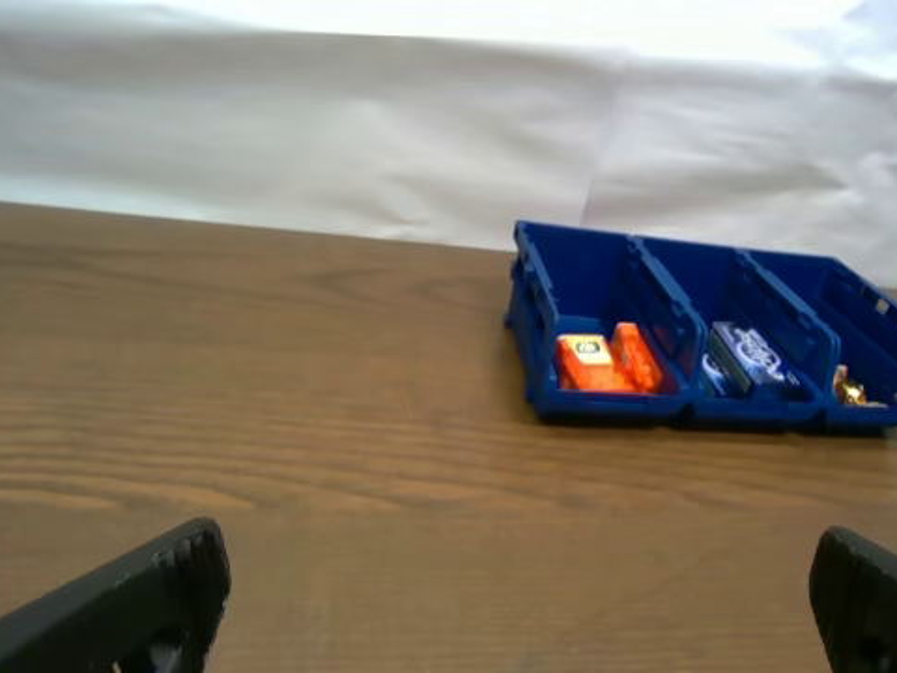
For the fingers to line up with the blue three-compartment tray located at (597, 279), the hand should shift 49 mm right.
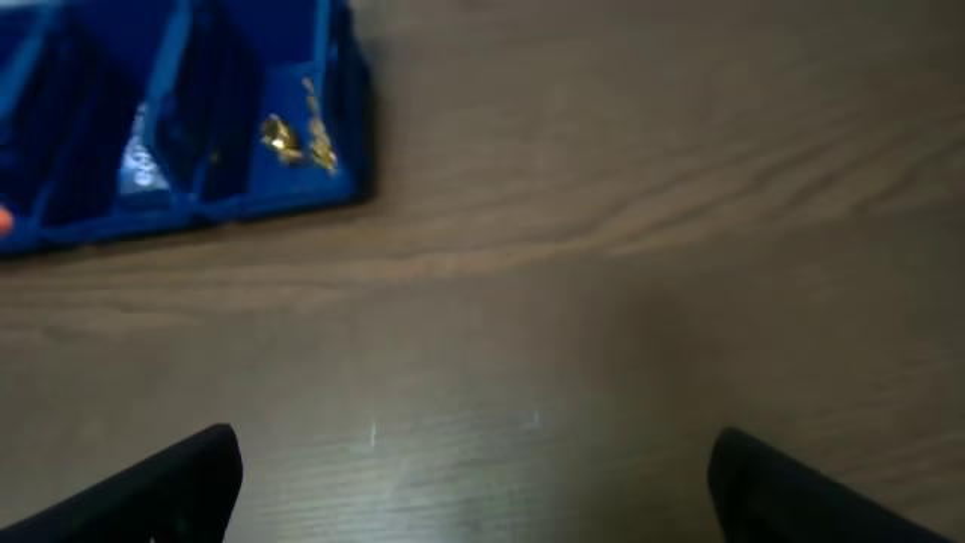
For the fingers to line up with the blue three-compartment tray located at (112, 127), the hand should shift 273 mm left.
